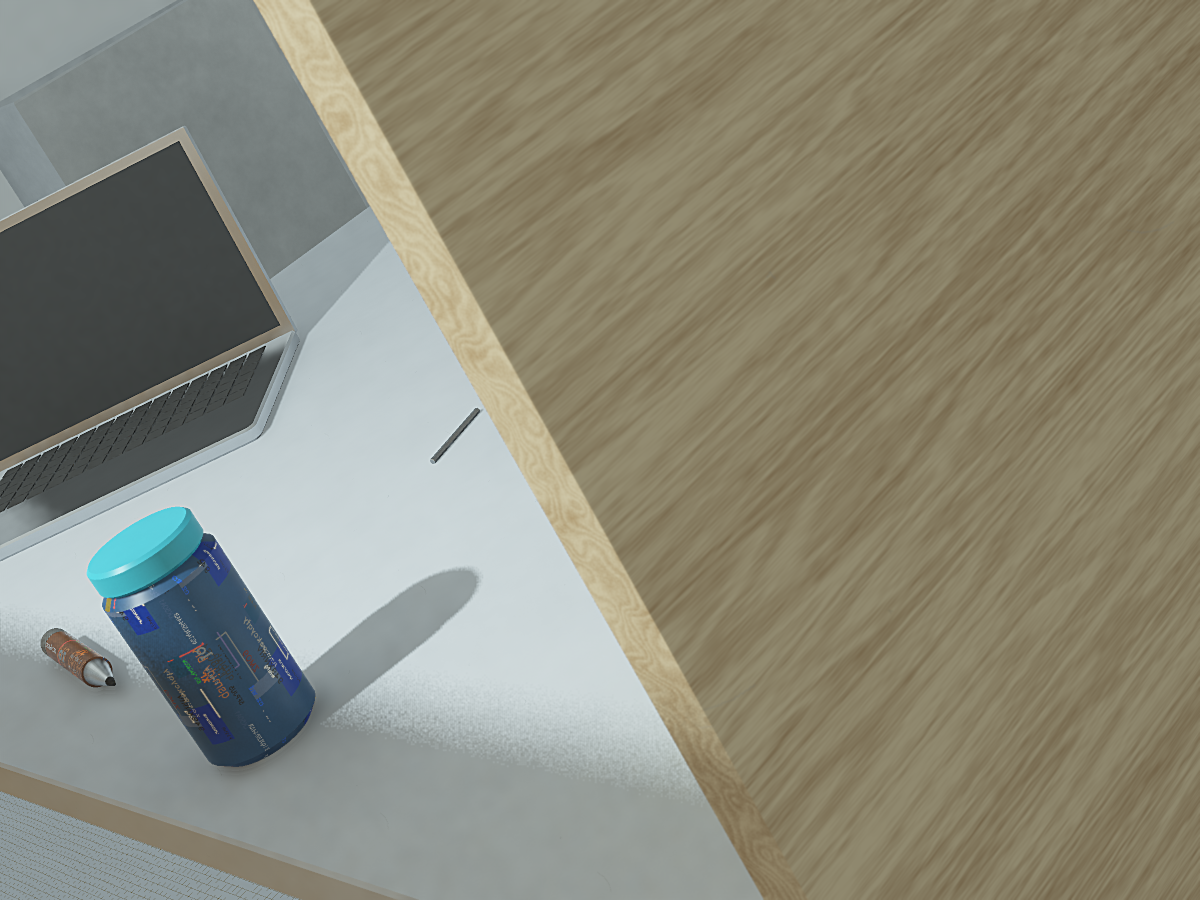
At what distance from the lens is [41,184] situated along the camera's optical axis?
3.396m

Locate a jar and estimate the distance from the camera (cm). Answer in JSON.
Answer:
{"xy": [202, 637], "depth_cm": 88.7}

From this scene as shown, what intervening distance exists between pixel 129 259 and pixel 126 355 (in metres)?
0.085

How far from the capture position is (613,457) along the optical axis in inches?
17.91

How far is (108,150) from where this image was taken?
11.108ft

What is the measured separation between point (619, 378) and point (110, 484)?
1.045 m

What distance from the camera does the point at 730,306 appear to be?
1.577 ft

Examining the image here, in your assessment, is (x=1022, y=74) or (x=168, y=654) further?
(x=168, y=654)

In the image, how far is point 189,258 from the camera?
5.112 ft

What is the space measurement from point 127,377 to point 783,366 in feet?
3.911

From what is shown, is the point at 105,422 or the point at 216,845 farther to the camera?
the point at 105,422

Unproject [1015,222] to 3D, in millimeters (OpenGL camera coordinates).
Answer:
(126, 69, -557)

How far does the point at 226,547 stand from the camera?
121.4 cm

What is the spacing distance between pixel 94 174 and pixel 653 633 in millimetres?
1193

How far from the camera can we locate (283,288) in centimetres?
177.6

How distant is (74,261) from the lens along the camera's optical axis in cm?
156.4

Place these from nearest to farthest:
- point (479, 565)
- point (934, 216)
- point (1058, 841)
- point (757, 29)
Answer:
point (757, 29), point (934, 216), point (1058, 841), point (479, 565)

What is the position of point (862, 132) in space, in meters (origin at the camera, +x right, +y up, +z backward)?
(0.073, 0.089, -0.514)
